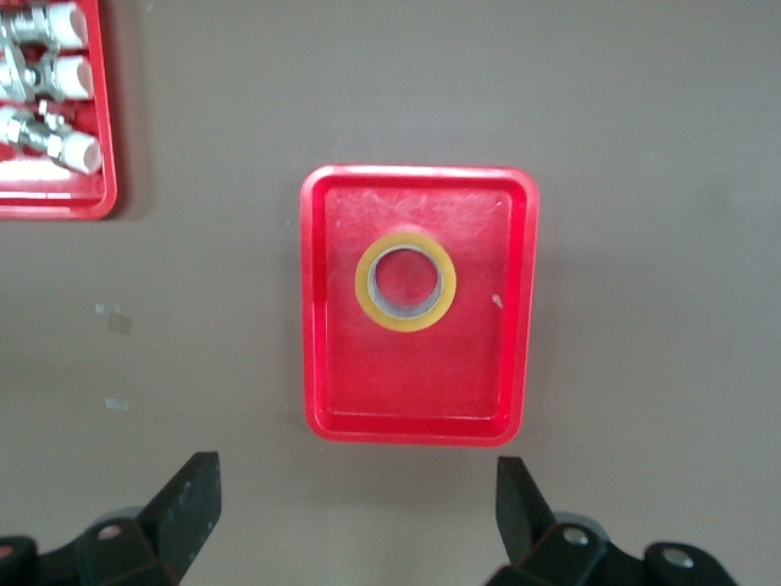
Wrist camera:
left or right for the tape at (399, 318)
[A] right
[B] left
[A]
From where this photo was taken, how far away is the tape at (399, 318)?
[A] 53cm
[B] 137cm
[C] 85cm
[A]
